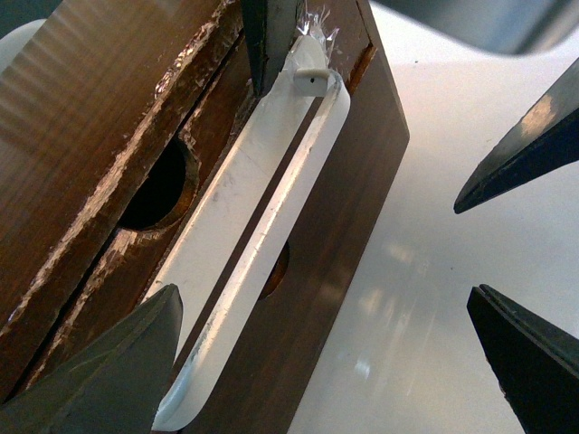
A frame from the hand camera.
Which is closer to where the photo was taken from, the wooden box at (80, 109) or the point at (559, 285)?
wooden box at (80, 109)
Which is further off, the point at (261, 397) or the drawer at (220, 131)?
point at (261, 397)
Let me know the depth of the point at (220, 248). Report lengths in m.
0.152
At what distance from the camera does the point at (39, 91) appear (m)?
0.153
